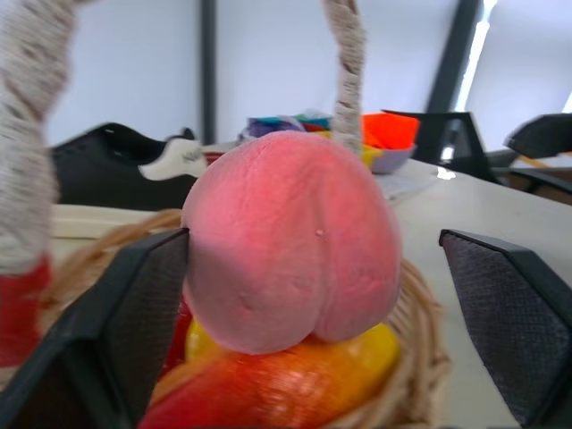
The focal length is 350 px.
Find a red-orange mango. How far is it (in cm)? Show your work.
Pixel: (269, 393)
Edge pixels: (167, 374), (390, 374)
Size in pixels = 390 - 167 = 223 px
Real size: about 8.0 cm
Depth = focal length * real size / size in pixels = 350 * 8.0 / 223 = 12.6 cm
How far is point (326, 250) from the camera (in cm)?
9.6
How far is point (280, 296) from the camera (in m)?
0.092
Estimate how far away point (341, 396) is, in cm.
11.5
